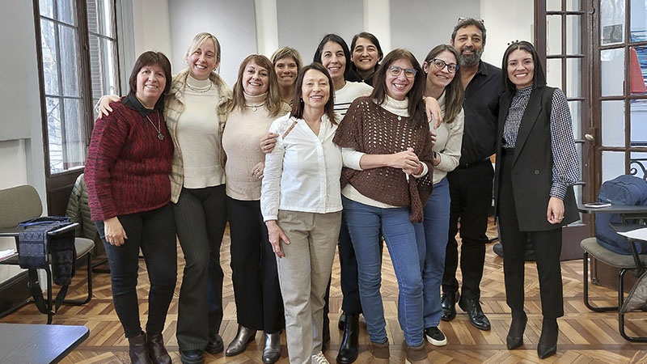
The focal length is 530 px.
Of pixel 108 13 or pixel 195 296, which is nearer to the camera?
pixel 195 296

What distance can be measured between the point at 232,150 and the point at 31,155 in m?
2.16

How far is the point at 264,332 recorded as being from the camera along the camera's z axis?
9.19 feet

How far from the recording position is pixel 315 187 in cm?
232

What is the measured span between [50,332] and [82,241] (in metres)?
2.63

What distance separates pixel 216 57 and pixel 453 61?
116cm

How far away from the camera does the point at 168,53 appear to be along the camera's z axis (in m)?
6.64

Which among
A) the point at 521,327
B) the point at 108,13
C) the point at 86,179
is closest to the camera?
the point at 86,179

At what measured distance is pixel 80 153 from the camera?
198 inches

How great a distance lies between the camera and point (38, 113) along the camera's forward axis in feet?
13.0

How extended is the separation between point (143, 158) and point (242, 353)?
1158 mm

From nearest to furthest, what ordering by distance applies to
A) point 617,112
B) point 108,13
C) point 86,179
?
1. point 86,179
2. point 617,112
3. point 108,13

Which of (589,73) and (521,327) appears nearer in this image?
(521,327)

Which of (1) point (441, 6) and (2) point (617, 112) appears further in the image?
(1) point (441, 6)

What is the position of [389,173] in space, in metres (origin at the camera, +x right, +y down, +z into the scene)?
(0.29, -0.04, 2.38)

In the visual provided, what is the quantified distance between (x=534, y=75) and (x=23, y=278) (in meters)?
3.52

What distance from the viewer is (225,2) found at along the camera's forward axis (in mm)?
6613

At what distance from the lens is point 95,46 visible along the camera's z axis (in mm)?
5359

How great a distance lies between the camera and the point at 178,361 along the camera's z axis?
2.78 metres

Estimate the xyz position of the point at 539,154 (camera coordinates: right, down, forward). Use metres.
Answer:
(1.05, -0.13, 2.60)

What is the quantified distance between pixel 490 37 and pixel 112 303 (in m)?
5.30

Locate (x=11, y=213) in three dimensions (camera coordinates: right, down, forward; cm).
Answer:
(-200, 20, 343)

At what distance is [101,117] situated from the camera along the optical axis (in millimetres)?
2379
